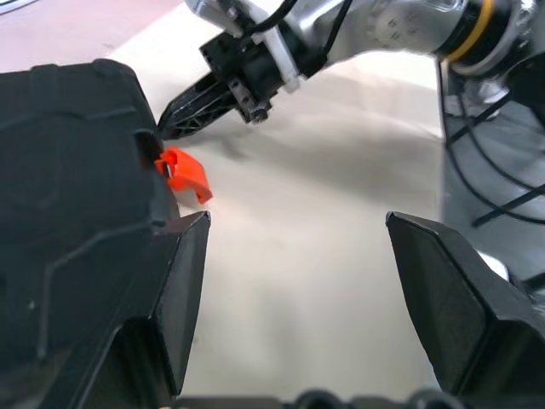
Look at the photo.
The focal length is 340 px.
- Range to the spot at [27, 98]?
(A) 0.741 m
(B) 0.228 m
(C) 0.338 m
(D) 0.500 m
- B
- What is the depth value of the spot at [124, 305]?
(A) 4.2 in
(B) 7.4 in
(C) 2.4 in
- C
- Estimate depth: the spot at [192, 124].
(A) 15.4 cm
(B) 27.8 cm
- B
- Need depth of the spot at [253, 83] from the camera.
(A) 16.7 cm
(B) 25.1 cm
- B
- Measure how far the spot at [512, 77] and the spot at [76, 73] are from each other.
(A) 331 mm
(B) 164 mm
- A
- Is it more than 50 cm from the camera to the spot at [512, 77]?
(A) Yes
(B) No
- B
